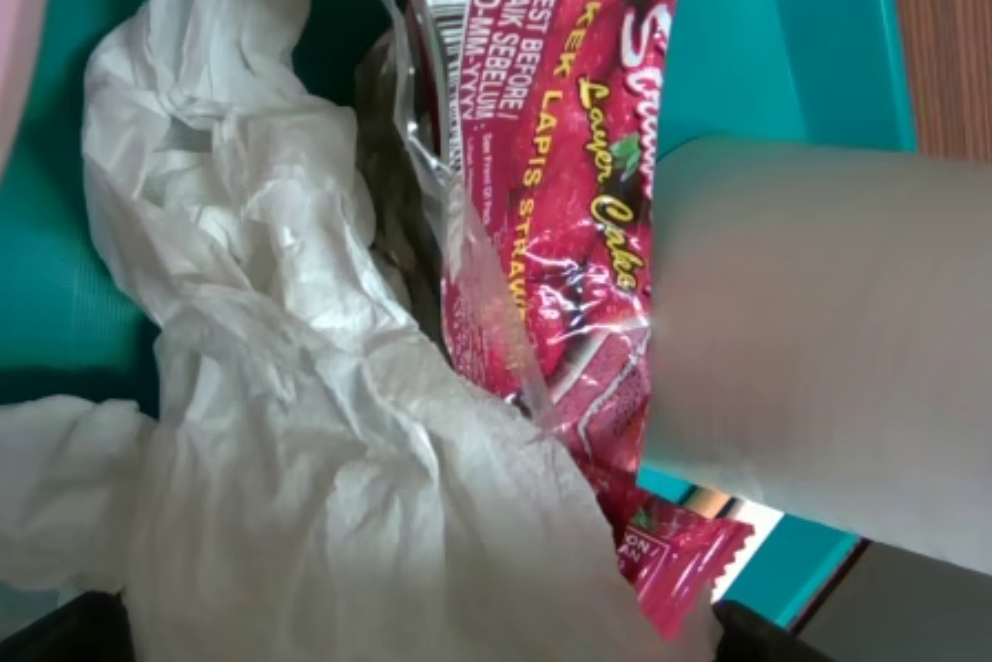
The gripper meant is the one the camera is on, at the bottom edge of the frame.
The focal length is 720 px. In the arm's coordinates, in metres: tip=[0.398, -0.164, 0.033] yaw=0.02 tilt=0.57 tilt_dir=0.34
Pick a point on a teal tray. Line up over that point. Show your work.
Teal tray: pixel (784, 56)
Going straight down, the gripper lands at: (408, 631)
Offset right in the picture ≈ 0.115 m
Offset up in the picture ≈ 0.084 m
Picture right, in the arm's axes = (cos(yaw), sin(yaw)) = (cos(0.02), sin(0.02)) = (1.000, 0.020)
Picture up, in the arm's axes = (-sin(yaw), cos(yaw)) = (-0.020, 1.000)
Move = offset right × picture right + offset up × picture up = 0.115 × (1.000, 0.020) + 0.084 × (-0.020, 1.000) = (0.113, 0.086) m
Target = tip + move = (0.398, -0.164) + (0.113, 0.086) = (0.511, -0.078) m
Distance to move = √(0.113² + 0.086²) = 0.142 m
Lined up to begin with (within 0.02 m)? 0.142 ≥ 0.02, so no
